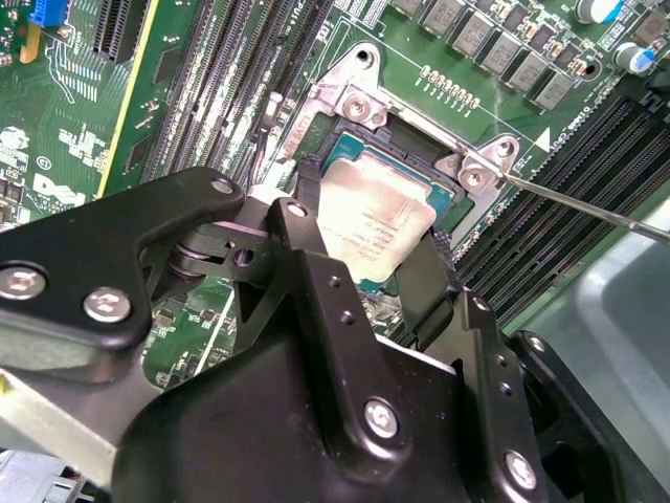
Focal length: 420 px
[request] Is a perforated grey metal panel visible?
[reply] No.
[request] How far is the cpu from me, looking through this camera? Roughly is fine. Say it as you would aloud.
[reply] Fourteen centimetres.
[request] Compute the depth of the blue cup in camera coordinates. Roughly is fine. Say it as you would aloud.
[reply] Not in the image.
